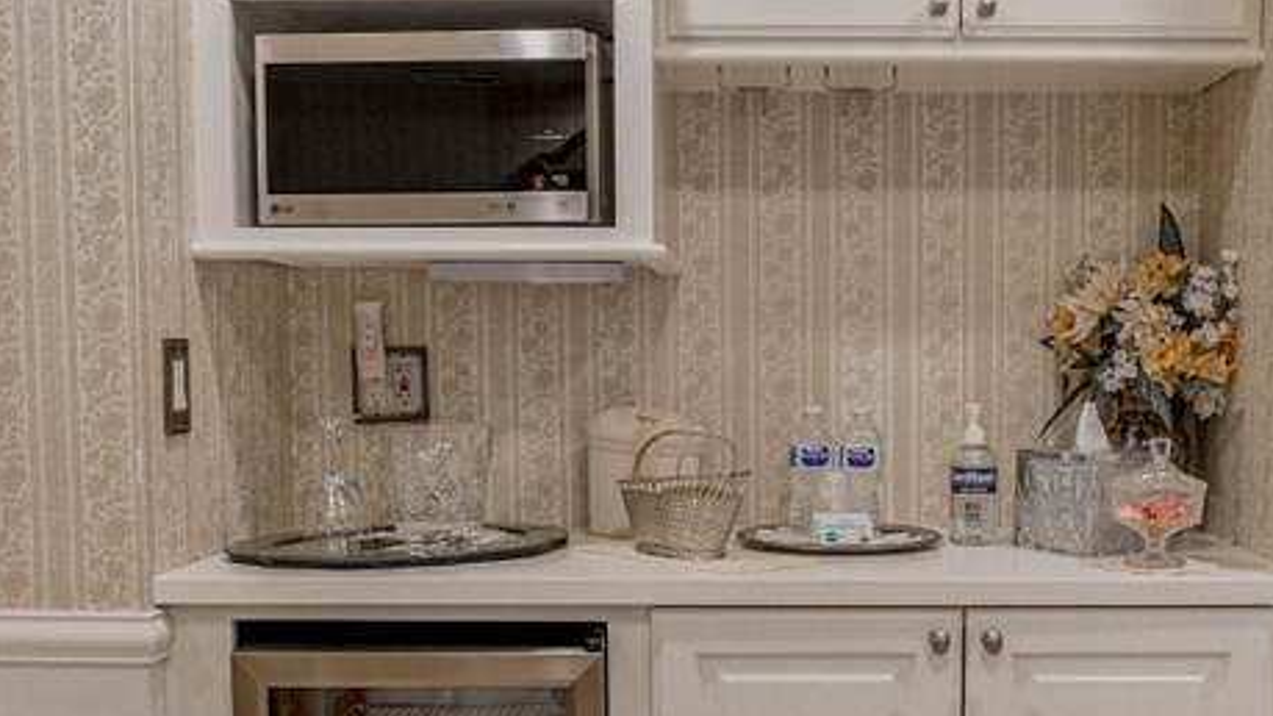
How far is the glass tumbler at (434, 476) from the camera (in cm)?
228.3
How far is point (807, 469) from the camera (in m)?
2.381
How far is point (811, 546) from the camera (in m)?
2.237
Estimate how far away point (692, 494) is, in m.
2.193
